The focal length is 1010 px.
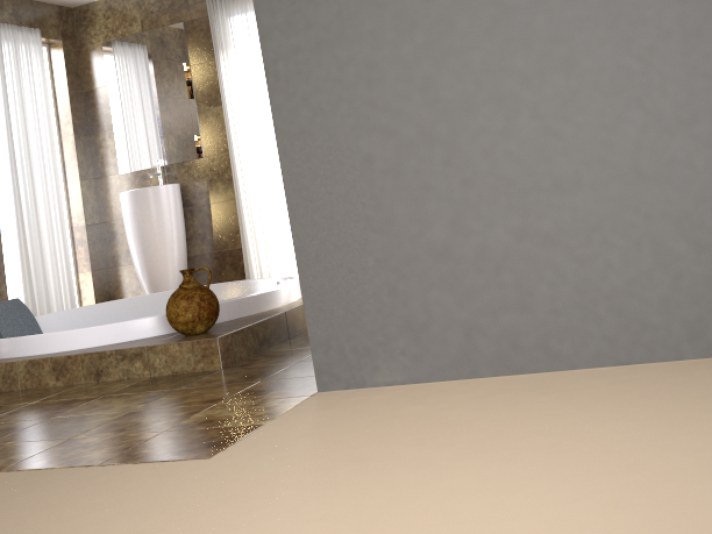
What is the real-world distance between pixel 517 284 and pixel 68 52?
18.9 feet

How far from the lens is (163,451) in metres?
2.83

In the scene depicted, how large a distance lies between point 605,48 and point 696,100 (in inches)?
11.0

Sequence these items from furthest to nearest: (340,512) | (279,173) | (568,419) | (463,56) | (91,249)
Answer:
(91,249) → (279,173) → (463,56) → (568,419) → (340,512)

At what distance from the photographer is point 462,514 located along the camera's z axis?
76.9 inches

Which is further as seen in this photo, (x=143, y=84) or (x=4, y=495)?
(x=143, y=84)

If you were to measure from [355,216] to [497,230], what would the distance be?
45 cm

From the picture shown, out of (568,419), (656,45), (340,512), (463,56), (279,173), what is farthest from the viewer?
(279,173)

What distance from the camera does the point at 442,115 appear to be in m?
3.10

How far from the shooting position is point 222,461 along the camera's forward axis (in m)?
2.63

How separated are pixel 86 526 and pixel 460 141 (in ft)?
5.00

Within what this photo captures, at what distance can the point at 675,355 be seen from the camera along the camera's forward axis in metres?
2.97

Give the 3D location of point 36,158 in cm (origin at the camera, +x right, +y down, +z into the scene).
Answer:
(-236, -76, 732)

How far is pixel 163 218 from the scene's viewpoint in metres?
7.43

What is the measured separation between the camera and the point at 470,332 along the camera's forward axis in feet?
10.4

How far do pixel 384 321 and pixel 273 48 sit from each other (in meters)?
0.94

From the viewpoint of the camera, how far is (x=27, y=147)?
7.20 meters

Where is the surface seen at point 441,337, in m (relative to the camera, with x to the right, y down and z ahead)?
(0.25, 0.20, 3.19)

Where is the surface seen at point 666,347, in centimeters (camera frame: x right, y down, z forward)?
(84, 20, 298)

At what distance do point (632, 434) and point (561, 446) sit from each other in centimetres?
15

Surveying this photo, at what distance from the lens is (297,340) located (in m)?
4.70

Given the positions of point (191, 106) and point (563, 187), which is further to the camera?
point (191, 106)

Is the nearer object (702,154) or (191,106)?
(702,154)
